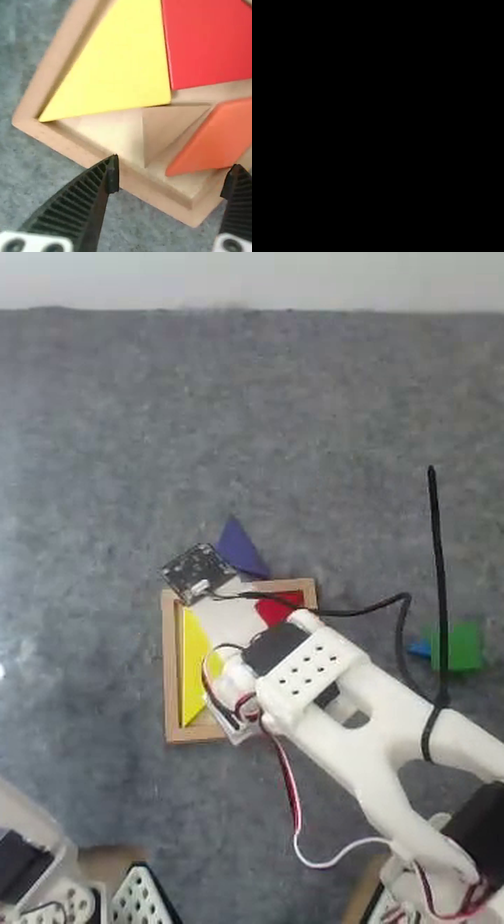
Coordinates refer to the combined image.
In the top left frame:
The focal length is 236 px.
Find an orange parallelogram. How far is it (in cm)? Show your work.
Location: (226, 131)
Endpoints: (208, 114), (246, 149)
Size in the image = sqrt((246 - 208)^2 + (149 - 114)^2) = 52 px
True size: about 2.7 cm
Depth = focal length * true size / size in the image = 236 * 2.7 / 52 = 12.3 cm
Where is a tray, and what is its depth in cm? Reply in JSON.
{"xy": [43, 133], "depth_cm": 12.4}
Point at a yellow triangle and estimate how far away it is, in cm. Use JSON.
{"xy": [122, 69], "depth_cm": 11.5}
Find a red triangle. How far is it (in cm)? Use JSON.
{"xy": [221, 43], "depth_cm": 10.9}
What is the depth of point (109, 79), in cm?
11.6
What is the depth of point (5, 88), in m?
0.127
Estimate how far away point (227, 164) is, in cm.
12.9
